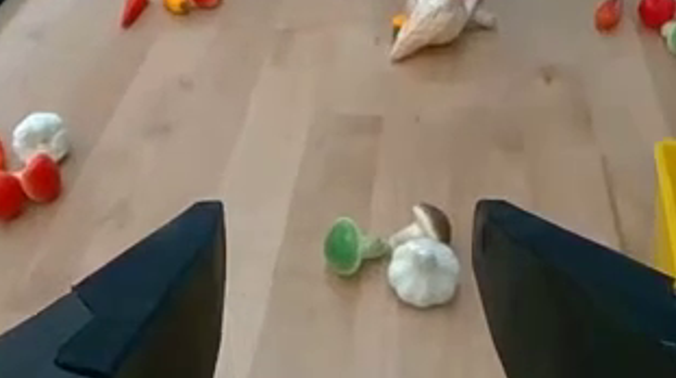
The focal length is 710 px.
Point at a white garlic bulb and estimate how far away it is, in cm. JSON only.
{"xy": [422, 270], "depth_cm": 35.9}
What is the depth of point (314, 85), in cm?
52.0
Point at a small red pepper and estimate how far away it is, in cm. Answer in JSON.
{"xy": [611, 7], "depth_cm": 56.2}
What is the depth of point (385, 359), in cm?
34.7
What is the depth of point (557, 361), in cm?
8.1
